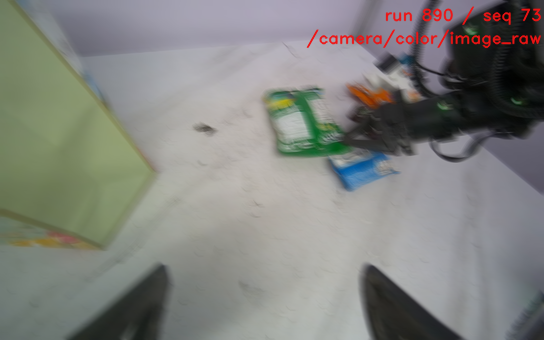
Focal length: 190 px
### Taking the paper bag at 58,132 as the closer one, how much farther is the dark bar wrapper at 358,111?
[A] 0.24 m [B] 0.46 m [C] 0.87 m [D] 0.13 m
[A]

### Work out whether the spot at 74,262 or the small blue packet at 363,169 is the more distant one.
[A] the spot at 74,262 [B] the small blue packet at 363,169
[B]

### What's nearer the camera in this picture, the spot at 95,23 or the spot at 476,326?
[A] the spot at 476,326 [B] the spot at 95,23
[A]

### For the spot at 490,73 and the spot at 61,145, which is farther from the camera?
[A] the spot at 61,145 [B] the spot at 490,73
[B]

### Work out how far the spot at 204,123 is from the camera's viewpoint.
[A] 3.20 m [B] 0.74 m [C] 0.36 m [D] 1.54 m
[C]

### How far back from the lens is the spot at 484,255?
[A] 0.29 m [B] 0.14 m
[A]

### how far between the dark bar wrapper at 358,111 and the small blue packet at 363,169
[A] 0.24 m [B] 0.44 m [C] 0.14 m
[C]

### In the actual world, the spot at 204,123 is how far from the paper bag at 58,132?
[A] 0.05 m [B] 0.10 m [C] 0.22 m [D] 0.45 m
[C]

